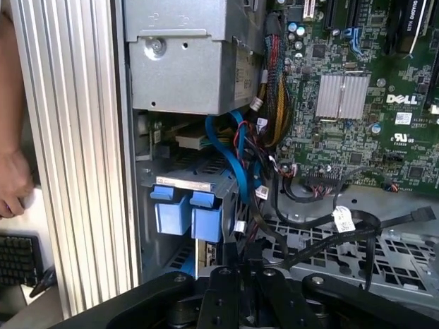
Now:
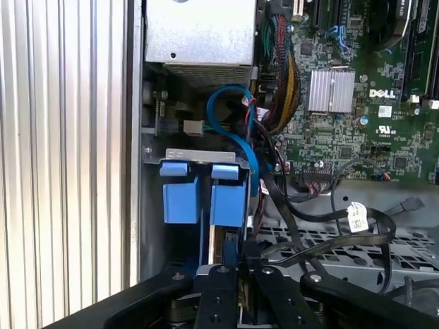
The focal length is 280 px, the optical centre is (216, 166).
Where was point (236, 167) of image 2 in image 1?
[212, 195]
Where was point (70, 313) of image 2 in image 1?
[117, 267]
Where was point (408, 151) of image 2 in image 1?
[426, 161]
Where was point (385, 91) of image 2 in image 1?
[406, 96]
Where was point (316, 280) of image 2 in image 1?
on the gripper
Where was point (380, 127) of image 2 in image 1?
[396, 135]
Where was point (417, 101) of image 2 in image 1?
[437, 112]
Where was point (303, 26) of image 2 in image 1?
[317, 26]
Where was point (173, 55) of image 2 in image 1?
[153, 103]
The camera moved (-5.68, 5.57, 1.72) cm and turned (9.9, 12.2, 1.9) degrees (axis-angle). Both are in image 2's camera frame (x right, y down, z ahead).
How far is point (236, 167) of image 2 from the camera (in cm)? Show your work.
Same point in image 1: (212, 195)
Lens distortion: small
With the camera's turn undone = (212, 195) rotated by (-9.9, -12.2, -1.9) degrees = (152, 248)
Shift in x = 152 - 236 = -84 px
Pixels from centre = 152 - 216 = -64 px
Depth = (focal length * move right - pixels from centre * move ahead) / shift = (280 * (-5.68) - (-64) * 1.72) / (-84) = (-1590.4 - (-110.08)) / (-84) = -1480.32 / (-84) = 17.6 cm
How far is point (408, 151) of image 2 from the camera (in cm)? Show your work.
Same point in image 1: (426, 161)
Lens distortion: small
With the camera's turn undone = (426, 161) rotated by (-9.9, -12.2, -1.9) degrees = (346, 202)
Shift in x = 346 - 408 = -62 px
Pixels from centre = 346 - 216 = 130 px
Depth = (focal length * move right - pixels from centre * move ahead) / shift = (280 * (-5.68) - 130 * 1.72) / (-62) = (-1590.4 - 223.6) / (-62) = -1814 / (-62) = 29.3 cm
